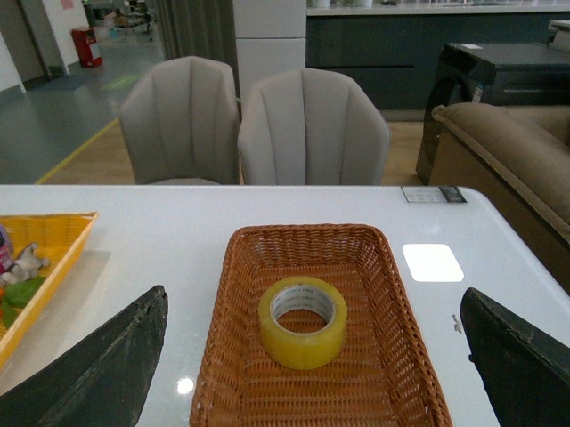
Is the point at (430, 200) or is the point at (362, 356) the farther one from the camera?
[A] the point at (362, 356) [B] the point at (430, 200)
B
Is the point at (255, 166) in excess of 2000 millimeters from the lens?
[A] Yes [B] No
B
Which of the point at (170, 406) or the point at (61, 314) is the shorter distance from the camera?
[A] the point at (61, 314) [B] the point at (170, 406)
B
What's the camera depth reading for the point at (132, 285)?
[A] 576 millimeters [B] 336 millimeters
A
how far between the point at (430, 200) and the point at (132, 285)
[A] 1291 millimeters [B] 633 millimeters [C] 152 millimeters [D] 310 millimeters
B
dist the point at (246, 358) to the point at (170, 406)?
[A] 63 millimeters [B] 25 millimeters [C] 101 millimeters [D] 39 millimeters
C
